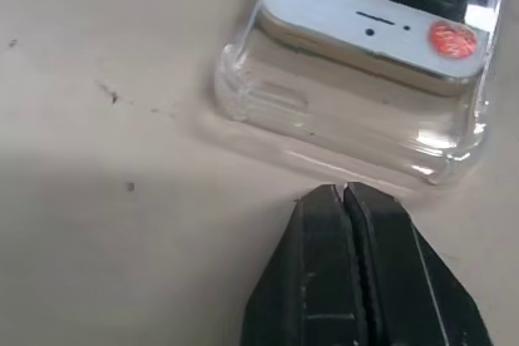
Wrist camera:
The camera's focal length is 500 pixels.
Give me the width of the small red sticker, please.
=> The width of the small red sticker is 0.4 inches.
Please report the distance between the lens and the small red sticker.
=> The small red sticker is at a depth of 4.3 inches.
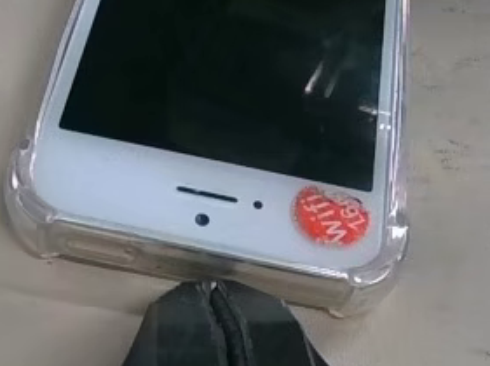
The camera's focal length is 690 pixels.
Please report the distance between the lens and the phone.
=> The phone is at a depth of 4.2 inches.
